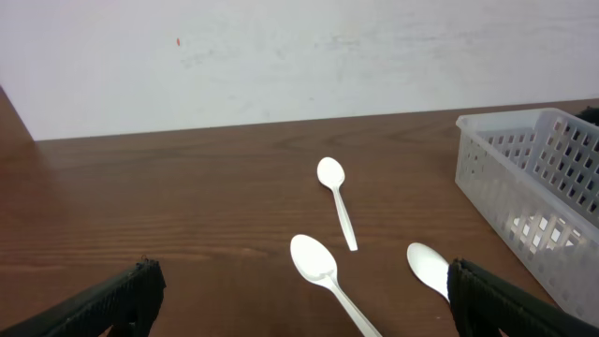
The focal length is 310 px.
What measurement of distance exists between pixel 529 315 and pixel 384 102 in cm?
55.7

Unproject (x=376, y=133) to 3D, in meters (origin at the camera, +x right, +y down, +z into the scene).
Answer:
(0.134, -0.064, 0.542)

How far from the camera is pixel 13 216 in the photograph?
411 millimetres

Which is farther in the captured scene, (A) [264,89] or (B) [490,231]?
(A) [264,89]

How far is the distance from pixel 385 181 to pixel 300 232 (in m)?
0.148

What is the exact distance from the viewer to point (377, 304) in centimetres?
26.5

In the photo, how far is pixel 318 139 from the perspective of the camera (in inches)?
21.14

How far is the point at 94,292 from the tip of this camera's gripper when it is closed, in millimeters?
54

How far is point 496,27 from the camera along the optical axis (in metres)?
0.515

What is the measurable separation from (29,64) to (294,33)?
1.581 feet

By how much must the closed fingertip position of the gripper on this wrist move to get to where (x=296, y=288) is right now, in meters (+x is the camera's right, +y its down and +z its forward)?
(-0.004, 0.078, 0.190)

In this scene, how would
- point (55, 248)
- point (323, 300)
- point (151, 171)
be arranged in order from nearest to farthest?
point (323, 300) < point (55, 248) < point (151, 171)

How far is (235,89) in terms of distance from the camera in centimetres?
56.6

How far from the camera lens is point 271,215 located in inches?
14.78

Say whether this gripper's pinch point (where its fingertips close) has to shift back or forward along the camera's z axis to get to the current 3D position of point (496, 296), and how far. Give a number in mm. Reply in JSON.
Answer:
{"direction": "back", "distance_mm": 25}

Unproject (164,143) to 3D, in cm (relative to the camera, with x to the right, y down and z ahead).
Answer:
(-25.8, -4.8, 56.9)

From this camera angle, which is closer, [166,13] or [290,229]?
[290,229]

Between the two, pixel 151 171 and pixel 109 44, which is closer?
pixel 151 171

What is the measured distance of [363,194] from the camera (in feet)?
1.309

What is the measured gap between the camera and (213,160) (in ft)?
1.650

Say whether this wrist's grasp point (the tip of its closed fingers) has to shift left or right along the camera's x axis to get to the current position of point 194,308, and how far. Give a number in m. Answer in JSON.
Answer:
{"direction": "left", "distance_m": 0.097}

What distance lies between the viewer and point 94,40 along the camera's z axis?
0.522 meters

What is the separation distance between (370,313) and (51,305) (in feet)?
0.986

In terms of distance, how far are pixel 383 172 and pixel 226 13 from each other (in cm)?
36.2

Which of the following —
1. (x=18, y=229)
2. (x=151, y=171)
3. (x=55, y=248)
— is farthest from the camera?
(x=151, y=171)

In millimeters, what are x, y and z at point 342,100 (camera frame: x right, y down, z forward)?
(77, -131, 579)

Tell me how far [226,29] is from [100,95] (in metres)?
0.279
